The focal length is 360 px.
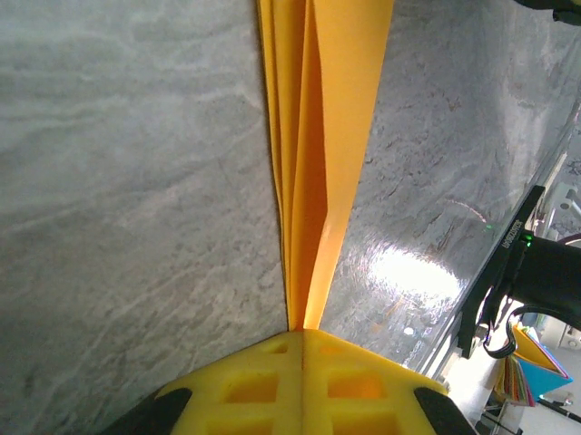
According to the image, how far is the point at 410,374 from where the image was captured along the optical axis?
0.067 meters

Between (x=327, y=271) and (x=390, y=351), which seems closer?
(x=327, y=271)

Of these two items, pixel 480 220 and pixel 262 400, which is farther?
pixel 480 220

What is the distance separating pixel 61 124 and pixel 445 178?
5.52 inches

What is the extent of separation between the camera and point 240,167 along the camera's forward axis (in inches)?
2.51

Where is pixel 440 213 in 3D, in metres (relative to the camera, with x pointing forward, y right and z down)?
(0.158, 0.065, -0.002)

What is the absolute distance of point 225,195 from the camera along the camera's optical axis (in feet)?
0.207

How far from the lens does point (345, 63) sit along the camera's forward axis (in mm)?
75

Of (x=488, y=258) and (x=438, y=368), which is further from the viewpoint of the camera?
(x=488, y=258)

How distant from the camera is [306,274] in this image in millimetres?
87

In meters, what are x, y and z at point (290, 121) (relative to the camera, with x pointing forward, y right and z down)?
(0.069, -0.001, -0.019)

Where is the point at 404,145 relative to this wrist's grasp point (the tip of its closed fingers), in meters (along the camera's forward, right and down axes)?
(0.018, 0.033, -0.058)

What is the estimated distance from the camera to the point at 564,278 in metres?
0.283

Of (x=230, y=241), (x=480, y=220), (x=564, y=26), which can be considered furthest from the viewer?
(x=564, y=26)

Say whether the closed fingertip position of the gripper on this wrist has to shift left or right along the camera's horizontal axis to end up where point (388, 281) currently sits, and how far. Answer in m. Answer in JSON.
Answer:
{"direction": "right", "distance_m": 0.033}

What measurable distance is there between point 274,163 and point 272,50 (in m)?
0.020

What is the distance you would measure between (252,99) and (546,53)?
256 millimetres

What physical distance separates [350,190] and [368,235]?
2.4cm

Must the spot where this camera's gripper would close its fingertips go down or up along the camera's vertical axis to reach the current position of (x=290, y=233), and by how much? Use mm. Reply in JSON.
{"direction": "up", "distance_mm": 32}

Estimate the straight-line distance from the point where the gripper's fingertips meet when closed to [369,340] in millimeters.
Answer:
53

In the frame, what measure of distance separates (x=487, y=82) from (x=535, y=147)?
0.190m

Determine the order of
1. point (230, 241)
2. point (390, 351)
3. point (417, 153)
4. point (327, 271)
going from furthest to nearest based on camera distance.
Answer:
point (390, 351), point (417, 153), point (327, 271), point (230, 241)

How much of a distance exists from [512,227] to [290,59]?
0.328 m

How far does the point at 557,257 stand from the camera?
29.2cm

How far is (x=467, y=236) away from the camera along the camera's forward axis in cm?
20.7

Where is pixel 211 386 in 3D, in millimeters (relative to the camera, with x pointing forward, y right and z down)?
(65, -15, 31)

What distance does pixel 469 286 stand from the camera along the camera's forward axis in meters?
0.260
